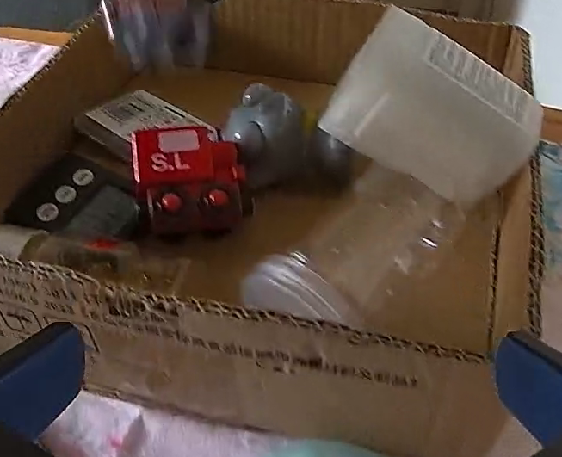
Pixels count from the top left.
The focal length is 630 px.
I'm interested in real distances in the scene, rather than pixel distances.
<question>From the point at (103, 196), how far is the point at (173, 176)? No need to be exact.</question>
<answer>5 cm.</answer>
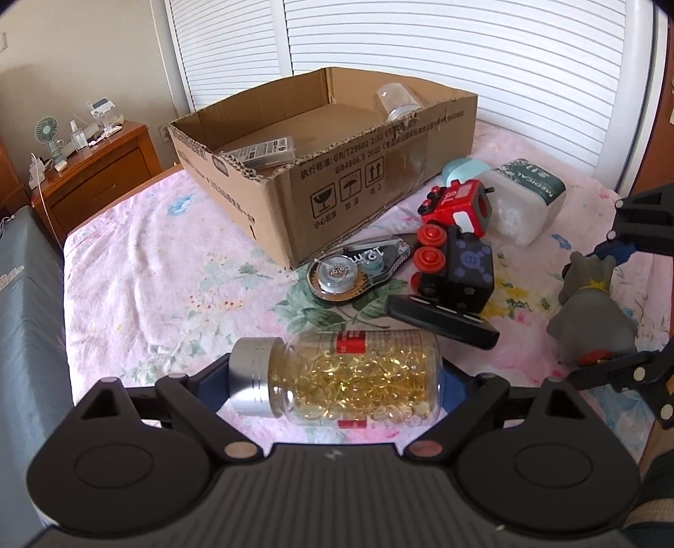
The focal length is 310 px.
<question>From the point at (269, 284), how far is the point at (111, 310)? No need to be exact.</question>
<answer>14 cm.</answer>
